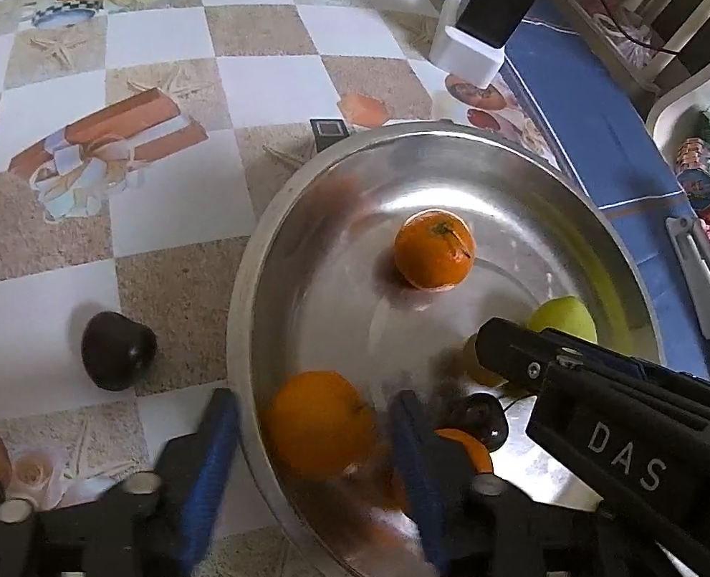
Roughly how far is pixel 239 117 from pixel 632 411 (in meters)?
0.216

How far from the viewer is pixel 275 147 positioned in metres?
0.215

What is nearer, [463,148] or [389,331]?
[389,331]

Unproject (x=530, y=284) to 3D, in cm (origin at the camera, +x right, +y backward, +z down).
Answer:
(9.9, -23.5, -0.2)

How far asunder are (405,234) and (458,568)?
149 mm

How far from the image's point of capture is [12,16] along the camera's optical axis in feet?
0.635

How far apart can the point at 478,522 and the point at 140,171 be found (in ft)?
0.646

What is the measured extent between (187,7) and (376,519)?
31.9 cm

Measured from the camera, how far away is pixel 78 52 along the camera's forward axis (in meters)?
0.199

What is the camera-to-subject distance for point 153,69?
211 mm

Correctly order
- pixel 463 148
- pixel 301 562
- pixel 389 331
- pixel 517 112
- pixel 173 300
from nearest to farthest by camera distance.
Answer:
pixel 301 562
pixel 173 300
pixel 389 331
pixel 463 148
pixel 517 112

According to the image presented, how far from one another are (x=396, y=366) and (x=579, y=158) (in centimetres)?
23.5

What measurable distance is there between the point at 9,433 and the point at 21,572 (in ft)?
0.409

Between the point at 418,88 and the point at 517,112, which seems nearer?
the point at 418,88

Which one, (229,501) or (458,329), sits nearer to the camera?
(229,501)

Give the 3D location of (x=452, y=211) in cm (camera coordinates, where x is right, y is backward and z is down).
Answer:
(5.3, -23.2, -4.1)

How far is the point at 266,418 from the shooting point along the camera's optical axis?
0.454 ft

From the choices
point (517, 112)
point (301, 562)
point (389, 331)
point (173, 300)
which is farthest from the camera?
point (517, 112)

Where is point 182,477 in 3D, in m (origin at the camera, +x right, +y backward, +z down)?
(-0.032, -0.074, 0.037)

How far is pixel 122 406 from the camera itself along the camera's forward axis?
15.0 centimetres

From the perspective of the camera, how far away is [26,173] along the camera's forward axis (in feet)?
0.547

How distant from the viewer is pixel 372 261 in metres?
0.206

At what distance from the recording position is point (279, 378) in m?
0.162
